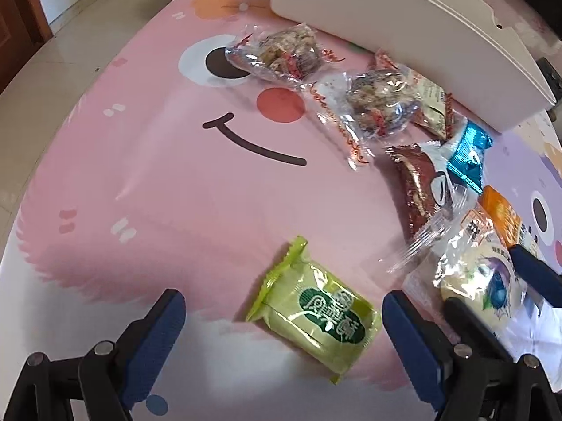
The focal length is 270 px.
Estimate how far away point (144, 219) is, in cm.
13.7
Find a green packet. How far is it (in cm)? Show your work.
Location: (318, 314)
Edges: (292, 343), (340, 280)
Span in pixels = √((340 - 292)² + (343 - 280)²) = 79 px
Physical span ≈ 3.7 cm
Depth = focal length × physical span / span in pixels = 270 × 3.7 / 79 = 12.6 cm
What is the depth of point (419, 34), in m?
0.17
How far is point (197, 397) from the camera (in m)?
0.11
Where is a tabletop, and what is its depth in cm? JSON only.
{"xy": [150, 186], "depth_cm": 14.3}
